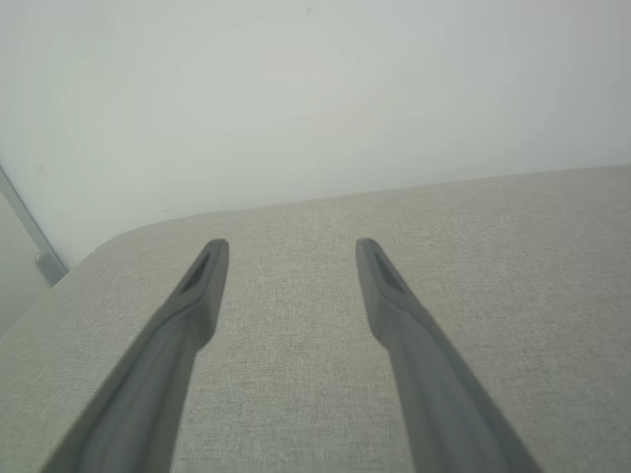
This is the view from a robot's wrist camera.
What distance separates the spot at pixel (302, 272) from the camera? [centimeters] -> 31.7 cm
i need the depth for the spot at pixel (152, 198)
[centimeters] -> 70.7 cm
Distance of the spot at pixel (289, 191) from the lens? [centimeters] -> 67.6 cm
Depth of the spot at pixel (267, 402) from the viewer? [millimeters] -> 211 mm
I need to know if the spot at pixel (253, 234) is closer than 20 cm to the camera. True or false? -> false
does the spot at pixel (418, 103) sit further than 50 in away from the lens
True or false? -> false
